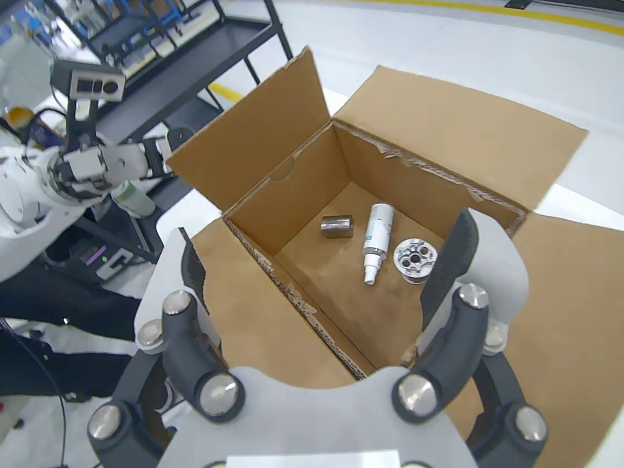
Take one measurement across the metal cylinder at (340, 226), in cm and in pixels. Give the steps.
Actual size: about 5.6 cm
Edges: (320, 226), (353, 226)
Apparent size = 353 - 320 = 33 px
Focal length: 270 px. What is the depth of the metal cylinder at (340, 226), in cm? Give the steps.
Distance from the camera = focal length * actual size / apparent size = 270 * 5.6 / 33 = 45.8 cm
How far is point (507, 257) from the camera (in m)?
0.080
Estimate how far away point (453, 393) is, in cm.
6.0
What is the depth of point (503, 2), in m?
1.826
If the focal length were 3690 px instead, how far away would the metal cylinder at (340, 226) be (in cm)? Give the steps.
Distance from the camera = focal length * actual size / apparent size = 3690 * 5.6 / 33 = 626.2 cm
